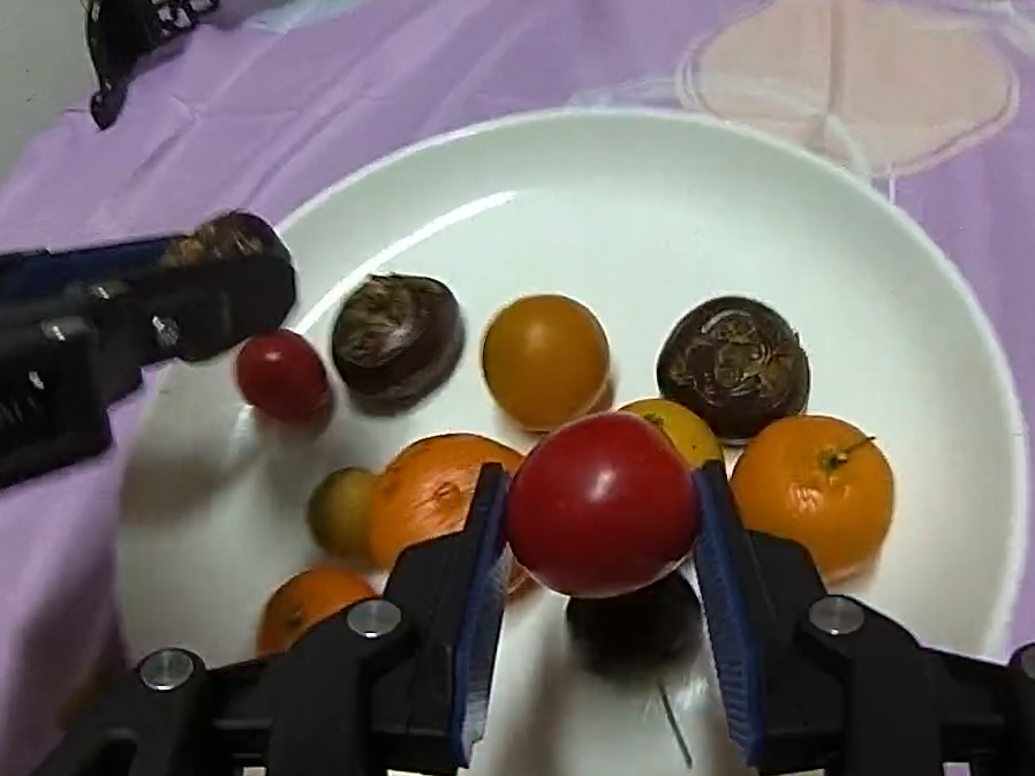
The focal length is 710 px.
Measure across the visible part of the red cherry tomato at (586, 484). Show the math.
Actual size ≈ 2.8 cm
Edges: (559, 428), (638, 587)
Size in the image = √((638 - 559)² + (587 - 428)²) = 178 px
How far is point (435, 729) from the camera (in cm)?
6.2
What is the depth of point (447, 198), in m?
0.257
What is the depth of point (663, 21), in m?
0.362
